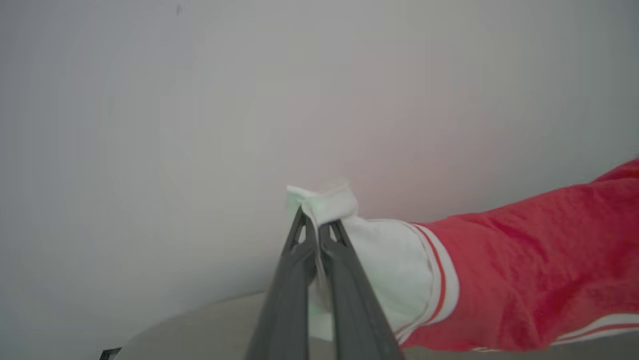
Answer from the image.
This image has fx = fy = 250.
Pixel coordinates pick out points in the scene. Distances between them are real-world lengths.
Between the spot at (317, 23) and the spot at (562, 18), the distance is 28.4 centimeters.
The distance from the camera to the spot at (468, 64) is 28.4 centimeters.
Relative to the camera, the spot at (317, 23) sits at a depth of 24.5 centimeters.
